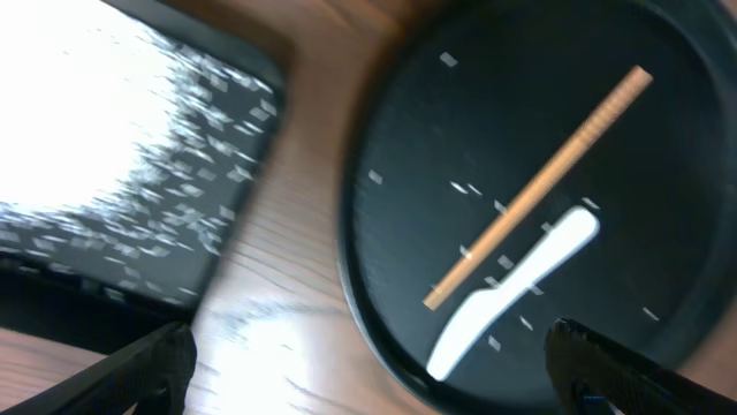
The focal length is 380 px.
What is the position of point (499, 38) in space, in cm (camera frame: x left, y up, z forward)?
(-8.8, 11.6, 25.6)

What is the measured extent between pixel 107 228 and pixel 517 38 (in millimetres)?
296

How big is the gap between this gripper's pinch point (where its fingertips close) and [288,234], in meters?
0.170

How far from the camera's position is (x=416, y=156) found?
259 mm

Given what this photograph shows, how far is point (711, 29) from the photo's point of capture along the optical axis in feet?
0.910

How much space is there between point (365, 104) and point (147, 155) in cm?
13.9

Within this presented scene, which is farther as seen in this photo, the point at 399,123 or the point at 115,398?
the point at 399,123

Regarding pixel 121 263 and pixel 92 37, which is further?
pixel 121 263

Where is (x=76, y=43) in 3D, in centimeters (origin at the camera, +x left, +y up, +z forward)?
(16.5, 9.2, 20.8)

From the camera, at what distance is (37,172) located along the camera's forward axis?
0.216 m

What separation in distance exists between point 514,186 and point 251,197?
188mm

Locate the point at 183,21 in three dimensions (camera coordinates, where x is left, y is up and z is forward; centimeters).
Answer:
(11.0, 11.0, 21.8)

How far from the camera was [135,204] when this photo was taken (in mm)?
229

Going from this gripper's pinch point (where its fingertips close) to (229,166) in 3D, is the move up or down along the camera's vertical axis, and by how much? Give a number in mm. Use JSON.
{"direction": "up", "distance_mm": 60}

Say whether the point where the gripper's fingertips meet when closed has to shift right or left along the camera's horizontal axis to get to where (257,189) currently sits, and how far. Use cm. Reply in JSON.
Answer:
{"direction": "left", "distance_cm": 7.4}

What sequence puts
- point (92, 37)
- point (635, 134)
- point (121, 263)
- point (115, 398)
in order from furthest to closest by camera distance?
1. point (635, 134)
2. point (121, 263)
3. point (92, 37)
4. point (115, 398)

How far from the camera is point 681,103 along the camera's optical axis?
0.293 meters

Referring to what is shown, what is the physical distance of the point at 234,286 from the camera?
25.4 centimetres

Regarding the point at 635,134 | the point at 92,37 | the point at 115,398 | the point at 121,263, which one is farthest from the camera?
the point at 635,134

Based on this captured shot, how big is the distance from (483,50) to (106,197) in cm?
26.0

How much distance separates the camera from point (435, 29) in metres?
0.247

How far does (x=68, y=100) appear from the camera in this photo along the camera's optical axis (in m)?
0.212

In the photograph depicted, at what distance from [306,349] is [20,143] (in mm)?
216

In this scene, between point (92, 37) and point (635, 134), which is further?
point (635, 134)

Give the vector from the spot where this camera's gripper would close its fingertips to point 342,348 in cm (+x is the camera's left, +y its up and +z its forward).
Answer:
(2.0, -7.1, 18.2)

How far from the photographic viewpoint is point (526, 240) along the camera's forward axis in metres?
0.287

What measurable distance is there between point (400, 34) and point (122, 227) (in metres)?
0.216
